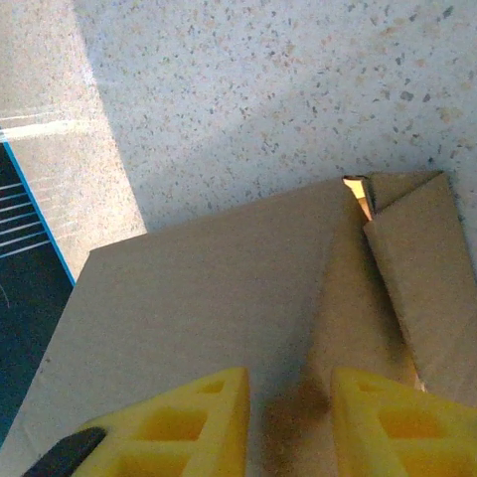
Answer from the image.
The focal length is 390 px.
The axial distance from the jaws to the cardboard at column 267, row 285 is 3.6 centimetres.
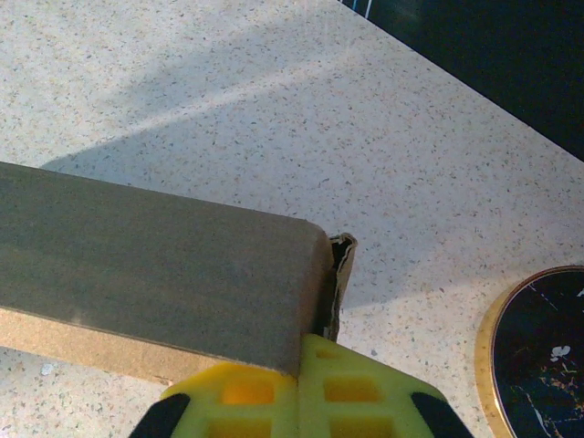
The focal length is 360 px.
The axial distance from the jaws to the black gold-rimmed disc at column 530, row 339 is 10.5 centimetres.
